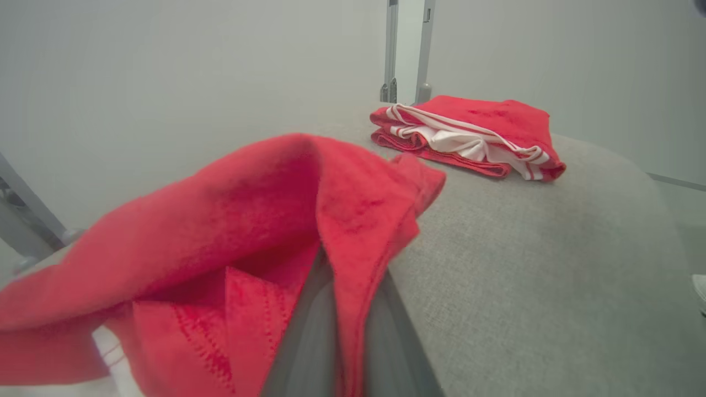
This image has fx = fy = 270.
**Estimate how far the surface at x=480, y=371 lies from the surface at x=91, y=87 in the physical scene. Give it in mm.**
About 593 mm.

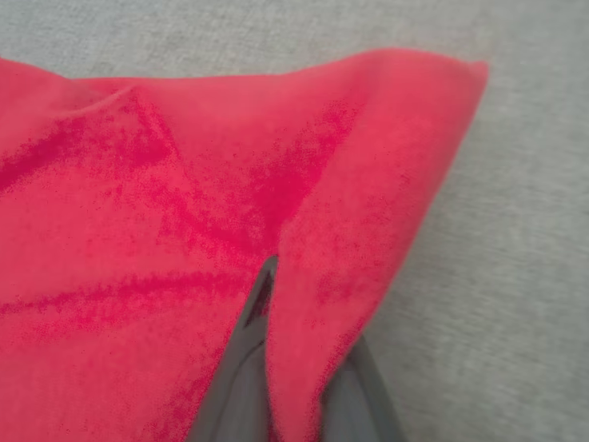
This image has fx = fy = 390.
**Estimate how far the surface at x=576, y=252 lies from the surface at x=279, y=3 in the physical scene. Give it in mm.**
About 117 mm.

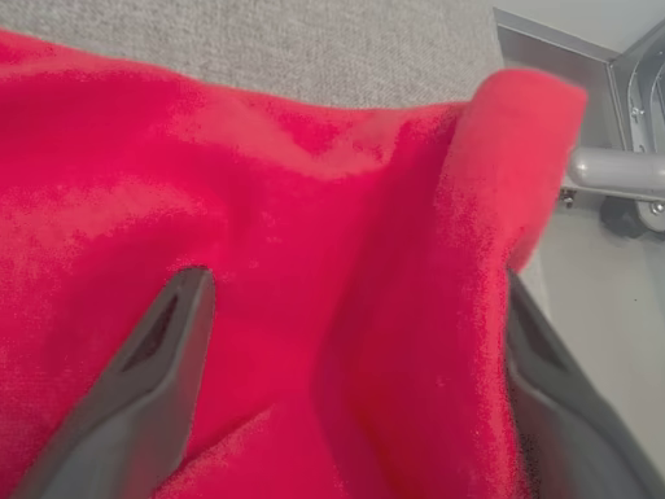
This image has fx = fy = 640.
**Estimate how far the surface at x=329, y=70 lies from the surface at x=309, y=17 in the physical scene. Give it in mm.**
About 15 mm.

